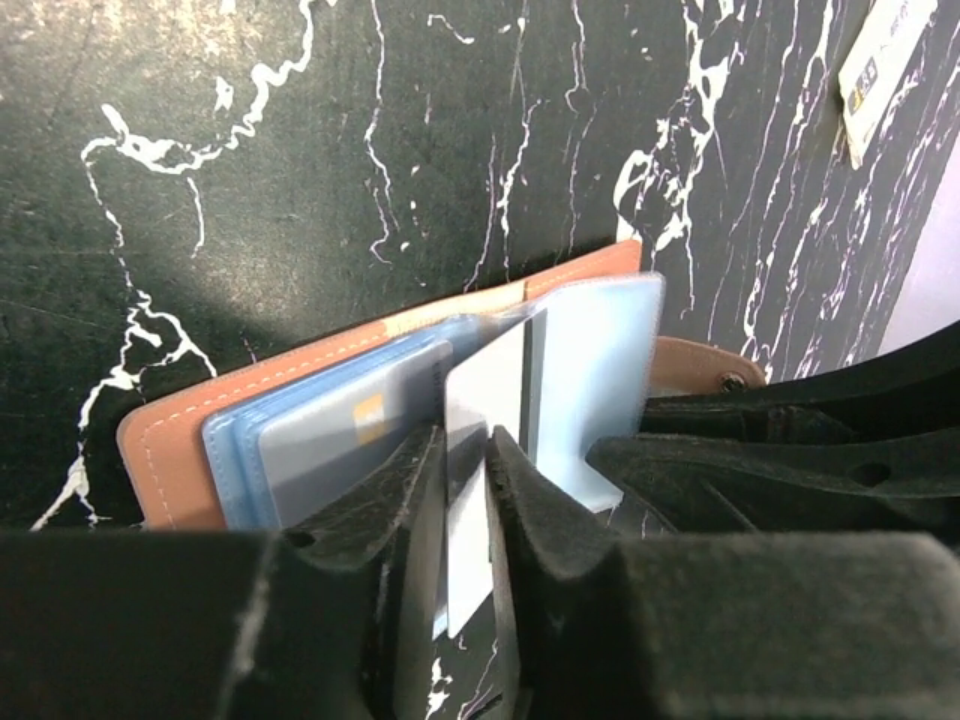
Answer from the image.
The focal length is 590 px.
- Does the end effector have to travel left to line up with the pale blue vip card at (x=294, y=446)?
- Yes.
